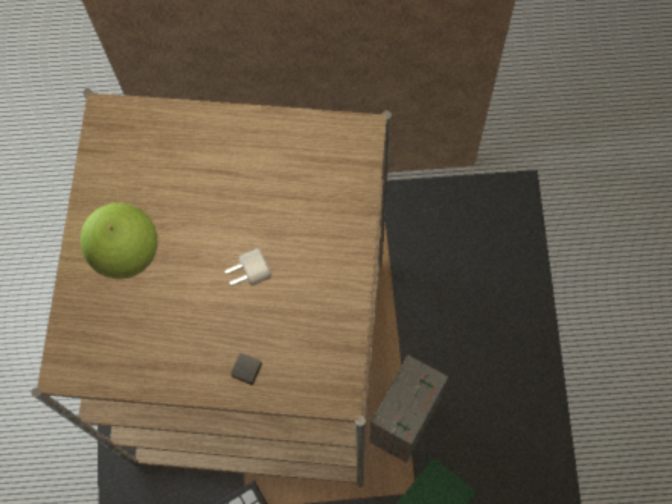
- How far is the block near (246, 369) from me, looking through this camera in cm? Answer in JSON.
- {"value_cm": 107}
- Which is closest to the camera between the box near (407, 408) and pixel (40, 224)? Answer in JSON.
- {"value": "box near (407, 408)"}
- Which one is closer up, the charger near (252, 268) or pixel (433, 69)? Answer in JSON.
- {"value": "charger near (252, 268)"}
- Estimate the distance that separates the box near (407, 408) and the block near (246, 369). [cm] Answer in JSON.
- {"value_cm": 39}
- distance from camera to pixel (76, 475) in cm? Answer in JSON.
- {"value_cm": 232}
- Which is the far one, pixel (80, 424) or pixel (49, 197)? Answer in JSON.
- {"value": "pixel (49, 197)"}
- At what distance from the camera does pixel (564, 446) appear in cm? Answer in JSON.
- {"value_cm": 157}
